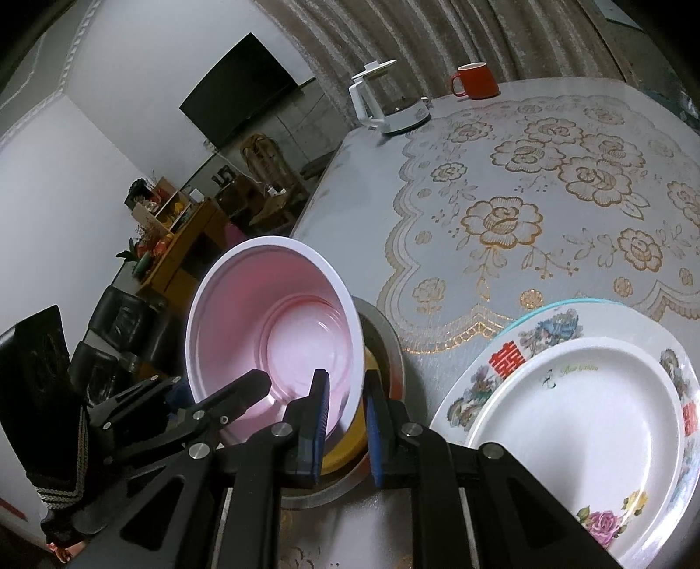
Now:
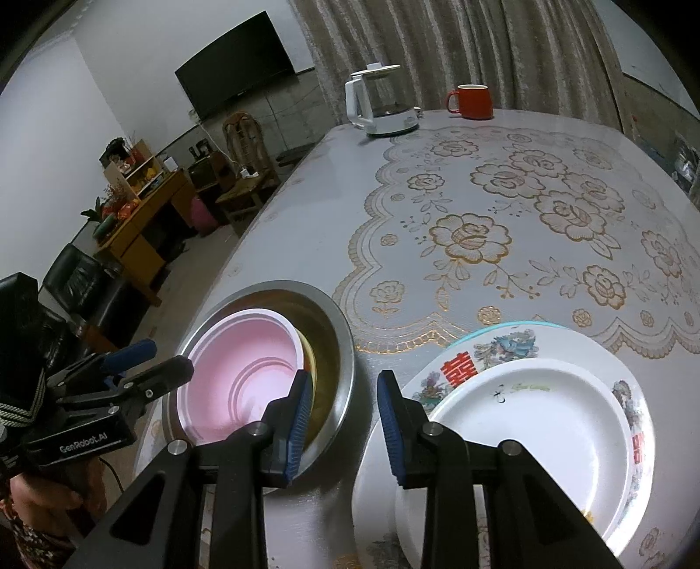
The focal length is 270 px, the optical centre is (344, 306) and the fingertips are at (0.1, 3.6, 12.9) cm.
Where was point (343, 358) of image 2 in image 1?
[392, 364]
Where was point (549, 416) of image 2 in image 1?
[599, 396]
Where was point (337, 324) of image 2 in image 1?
[382, 332]
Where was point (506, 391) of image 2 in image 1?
[556, 376]
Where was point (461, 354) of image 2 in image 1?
[507, 344]
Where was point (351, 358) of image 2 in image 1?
[399, 362]
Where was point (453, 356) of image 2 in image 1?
[500, 347]
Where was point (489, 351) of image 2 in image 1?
[534, 337]
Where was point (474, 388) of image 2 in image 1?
[523, 377]
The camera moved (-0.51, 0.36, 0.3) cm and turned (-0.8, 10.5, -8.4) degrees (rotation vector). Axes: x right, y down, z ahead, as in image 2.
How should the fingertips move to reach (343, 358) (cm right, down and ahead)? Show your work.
Match in image 1: (392, 364)
Lens distortion: small
Without the rotation = (392, 364) rotated by (0.8, -10.5, 8.4) degrees = (334, 362)
Disparity in x = 334 - 343 = -9 px, too small to triangulate
Depth by eye ≈ 16.1 cm
Right of the camera = (x - centre x) × depth / focal length = (343 - 344) × 16.1 / 270 = -0.1 cm
Down from the camera = (y - centre y) × depth / focal length = (358 - 306) × 16.1 / 270 = 3.1 cm
Offset = (right, down, depth) - fingertips = (-0.1, 3.1, 16.1) - (0.1, 3.6, 12.9) = (-0.2, -0.5, 3.2) cm
Between the fingers? no
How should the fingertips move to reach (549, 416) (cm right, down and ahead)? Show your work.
Match in image 1: (599, 396)
Lens distortion: too large to triangulate
Depth by eye ≈ 12.4 cm
Right of the camera ≈ 13.1 cm
Down from the camera ≈ 7.1 cm
Offset = (right, down, depth) - fingertips = (13.1, 7.1, 12.4) - (0.1, 3.6, 12.9) = (13.0, 3.5, -0.5) cm
Between the fingers? no
